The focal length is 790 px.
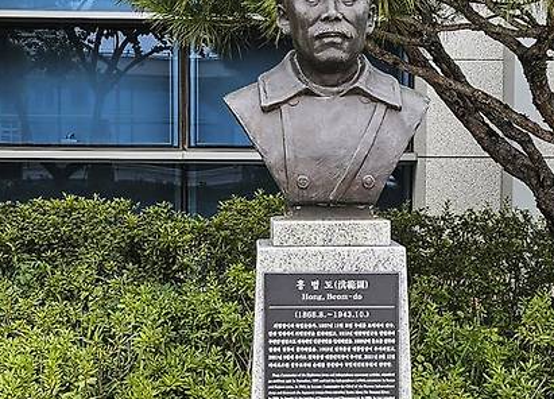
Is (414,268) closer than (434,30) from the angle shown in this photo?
No

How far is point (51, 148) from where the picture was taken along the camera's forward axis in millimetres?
7528

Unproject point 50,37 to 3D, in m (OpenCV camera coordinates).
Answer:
(-2.16, -1.55, 7.60)

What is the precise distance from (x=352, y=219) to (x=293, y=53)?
28.5 inches

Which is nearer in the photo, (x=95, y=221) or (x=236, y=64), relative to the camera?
(x=95, y=221)

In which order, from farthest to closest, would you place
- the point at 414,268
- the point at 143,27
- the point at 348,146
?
the point at 143,27 → the point at 414,268 → the point at 348,146

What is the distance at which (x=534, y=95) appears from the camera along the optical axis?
4166 mm

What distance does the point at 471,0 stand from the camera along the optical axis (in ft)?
12.3

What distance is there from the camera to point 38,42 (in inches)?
299

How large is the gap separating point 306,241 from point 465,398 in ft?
3.91

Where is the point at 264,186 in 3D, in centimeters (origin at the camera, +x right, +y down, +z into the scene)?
(-12, -13, 765)

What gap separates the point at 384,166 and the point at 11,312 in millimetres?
2639

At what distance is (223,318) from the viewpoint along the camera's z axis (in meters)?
4.33

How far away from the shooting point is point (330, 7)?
2.85 meters

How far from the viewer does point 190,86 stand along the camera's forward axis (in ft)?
24.8

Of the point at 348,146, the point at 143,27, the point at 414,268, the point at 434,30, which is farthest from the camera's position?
the point at 143,27

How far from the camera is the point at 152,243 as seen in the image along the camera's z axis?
229 inches

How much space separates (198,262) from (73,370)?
186 cm

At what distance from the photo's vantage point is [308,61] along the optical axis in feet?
9.97

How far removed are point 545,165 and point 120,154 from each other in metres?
4.21

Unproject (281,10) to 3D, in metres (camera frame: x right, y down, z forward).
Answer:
(0.02, -0.74, 3.06)

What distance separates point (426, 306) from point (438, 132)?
3.00 meters

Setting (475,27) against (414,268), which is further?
(414,268)
